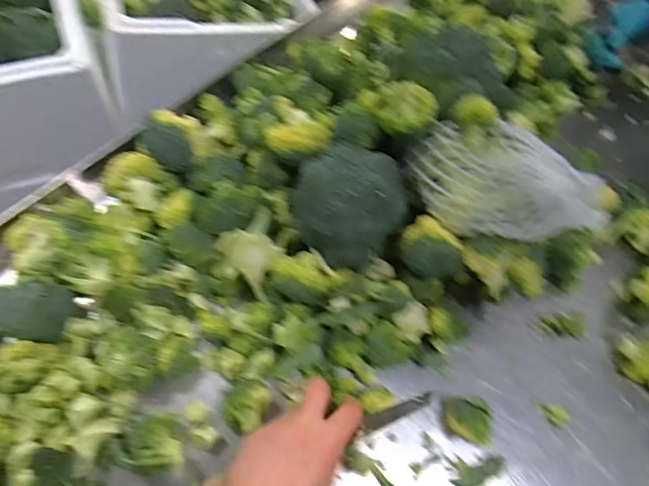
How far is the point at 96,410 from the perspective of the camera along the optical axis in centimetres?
41.4

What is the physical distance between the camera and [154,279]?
1.524 feet

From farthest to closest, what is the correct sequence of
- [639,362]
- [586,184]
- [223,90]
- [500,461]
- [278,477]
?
[223,90], [639,362], [500,461], [586,184], [278,477]

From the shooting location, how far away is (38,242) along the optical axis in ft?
1.434

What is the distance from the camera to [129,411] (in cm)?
41.9

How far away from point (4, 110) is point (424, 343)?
2.587 feet

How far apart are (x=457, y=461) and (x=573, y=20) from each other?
2.266ft

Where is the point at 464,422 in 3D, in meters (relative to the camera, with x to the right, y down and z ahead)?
(0.137, 0.175, 0.444)

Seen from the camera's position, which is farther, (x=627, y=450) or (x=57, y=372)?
(x=627, y=450)

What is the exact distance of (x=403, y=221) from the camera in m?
0.450

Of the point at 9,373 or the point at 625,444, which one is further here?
the point at 625,444

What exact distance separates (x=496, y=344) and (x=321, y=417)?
244 mm

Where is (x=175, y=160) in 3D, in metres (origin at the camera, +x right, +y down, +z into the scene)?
(-0.165, -0.091, 0.504)

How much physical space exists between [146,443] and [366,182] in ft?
0.978

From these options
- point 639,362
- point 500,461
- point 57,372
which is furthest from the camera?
point 639,362

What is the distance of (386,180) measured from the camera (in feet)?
1.403

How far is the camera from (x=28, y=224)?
43.9 centimetres

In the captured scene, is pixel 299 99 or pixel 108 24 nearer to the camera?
pixel 299 99

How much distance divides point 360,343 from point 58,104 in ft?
2.296

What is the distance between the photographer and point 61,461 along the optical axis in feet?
1.201

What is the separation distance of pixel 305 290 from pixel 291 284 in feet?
0.053

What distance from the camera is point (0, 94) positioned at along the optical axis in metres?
0.750

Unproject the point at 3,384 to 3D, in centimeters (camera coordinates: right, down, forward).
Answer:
(-28.1, 12.4, 39.8)
